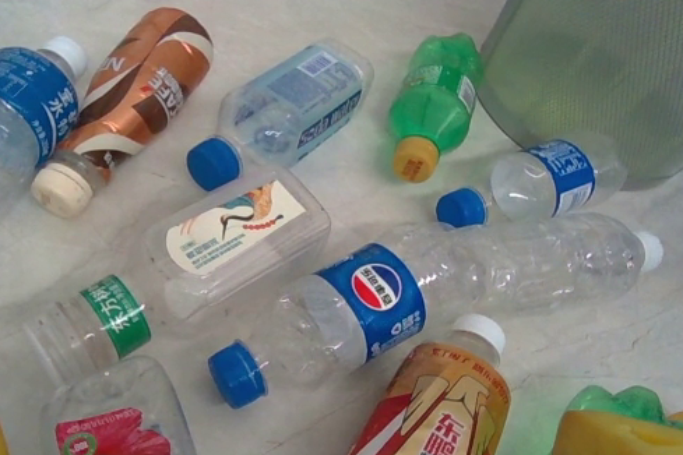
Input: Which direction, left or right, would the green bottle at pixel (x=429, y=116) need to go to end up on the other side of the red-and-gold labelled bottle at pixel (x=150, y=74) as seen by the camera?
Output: Left.
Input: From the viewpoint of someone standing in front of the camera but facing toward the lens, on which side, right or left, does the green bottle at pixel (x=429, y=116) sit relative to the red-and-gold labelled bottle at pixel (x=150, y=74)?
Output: Left.
